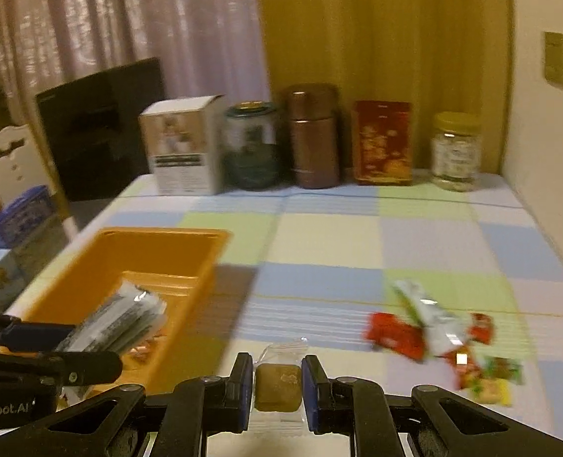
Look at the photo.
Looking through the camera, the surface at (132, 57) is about 60 inches away.
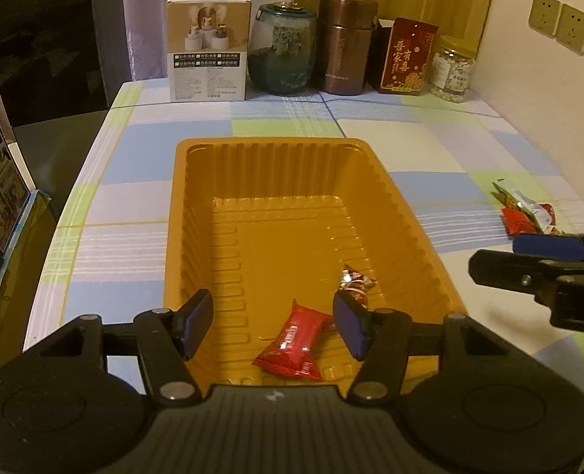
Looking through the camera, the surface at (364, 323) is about 4 inches away.
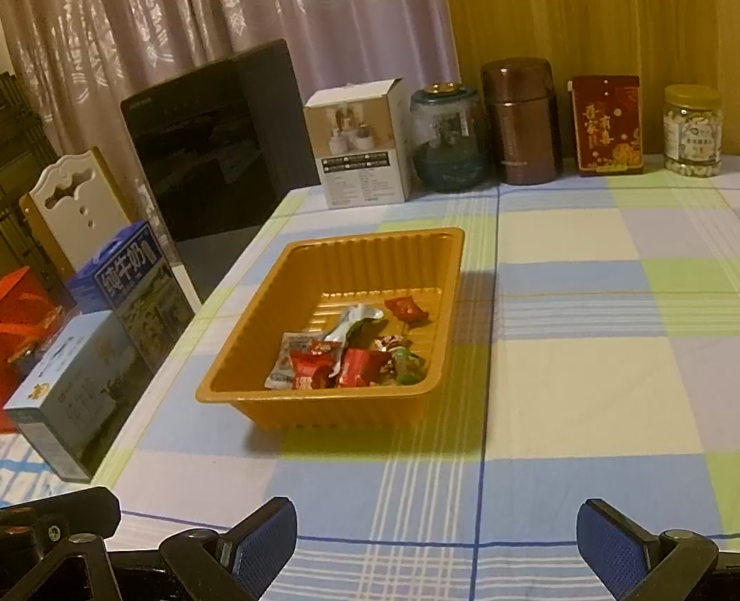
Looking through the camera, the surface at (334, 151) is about 32 inches away.
